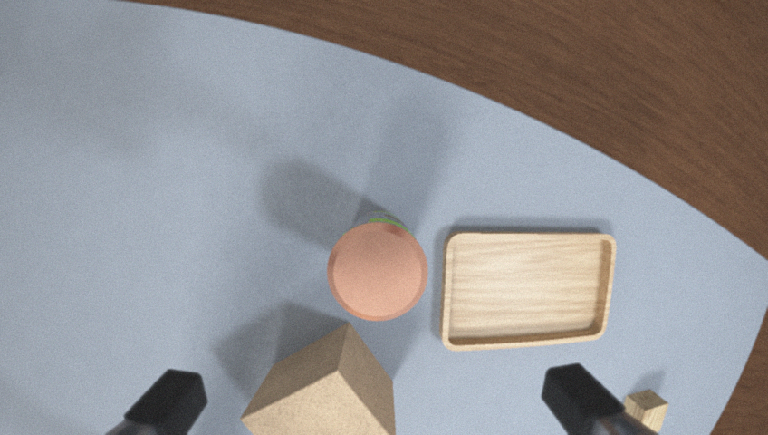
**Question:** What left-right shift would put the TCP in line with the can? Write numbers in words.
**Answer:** Three millimetres to the right

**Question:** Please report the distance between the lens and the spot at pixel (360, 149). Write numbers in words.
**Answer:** Three hundred fourteen millimetres

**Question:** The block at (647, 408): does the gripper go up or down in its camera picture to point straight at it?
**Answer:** Down

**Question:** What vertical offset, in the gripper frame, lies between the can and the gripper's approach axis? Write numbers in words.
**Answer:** Three millimetres up

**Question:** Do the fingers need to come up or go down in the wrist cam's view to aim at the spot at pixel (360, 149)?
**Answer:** Up

